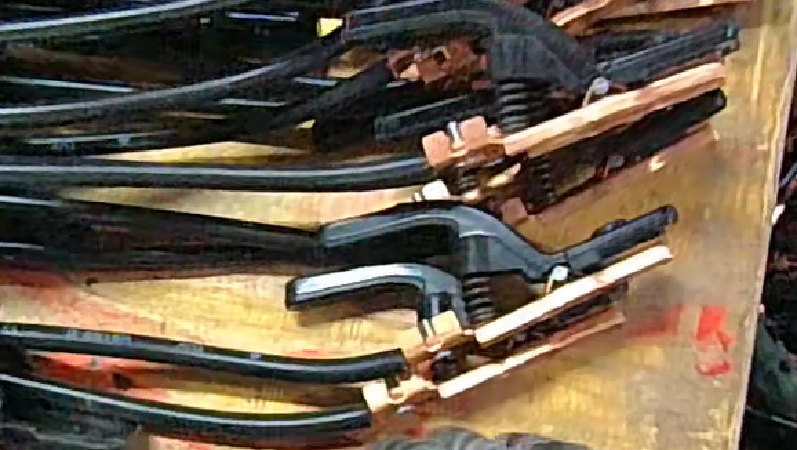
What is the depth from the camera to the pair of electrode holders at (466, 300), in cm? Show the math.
Opposite edges: (286, 298), (677, 218)
True size parallel to the image plane ≈ 13.7 cm
Size in the image = √((677 − 286)² + (298 − 218)²) = 399 px
Focal length ≈ 830 px
Distance from the camera = focal length × true size / size in the image = 830 × 13.7 / 399 = 28.5 cm
